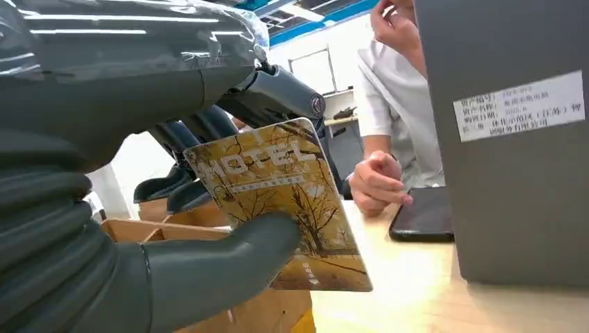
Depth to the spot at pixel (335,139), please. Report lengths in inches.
106.5 inches

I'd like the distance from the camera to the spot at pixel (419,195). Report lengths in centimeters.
45.0 centimeters

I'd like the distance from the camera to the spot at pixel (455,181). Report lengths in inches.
8.1 inches

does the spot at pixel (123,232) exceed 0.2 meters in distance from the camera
yep

